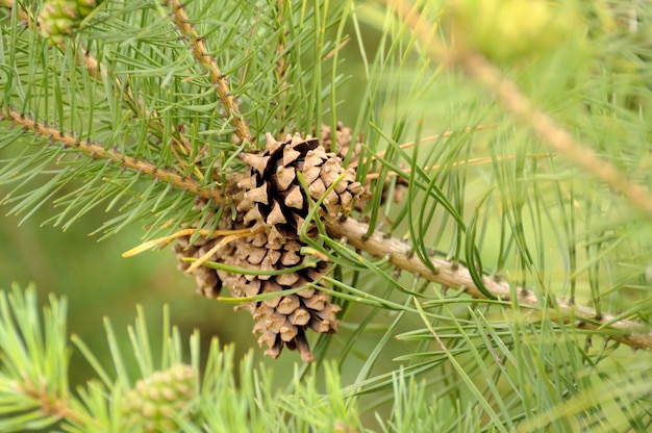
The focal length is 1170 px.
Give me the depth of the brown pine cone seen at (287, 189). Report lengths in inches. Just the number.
15.6
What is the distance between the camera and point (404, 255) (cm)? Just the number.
43.5
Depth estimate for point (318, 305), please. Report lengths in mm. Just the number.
415
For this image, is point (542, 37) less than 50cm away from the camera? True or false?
True.
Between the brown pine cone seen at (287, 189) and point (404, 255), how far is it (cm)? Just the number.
6.2
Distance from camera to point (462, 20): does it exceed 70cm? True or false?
False.
